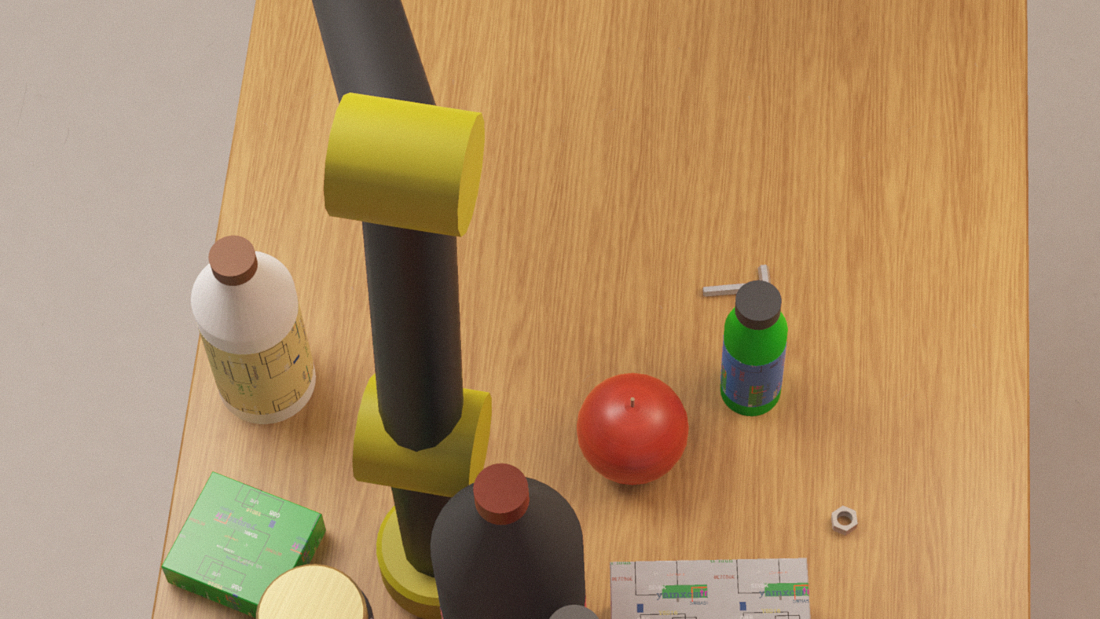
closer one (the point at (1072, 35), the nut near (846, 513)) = The nut near (846, 513)
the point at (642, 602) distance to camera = 1.6 m
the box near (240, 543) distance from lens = 1.7 m
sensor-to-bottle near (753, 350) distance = 1.7 m
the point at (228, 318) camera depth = 1.6 m
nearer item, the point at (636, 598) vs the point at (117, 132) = The point at (636, 598)
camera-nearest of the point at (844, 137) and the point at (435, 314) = The point at (435, 314)
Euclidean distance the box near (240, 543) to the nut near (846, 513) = 0.4 m
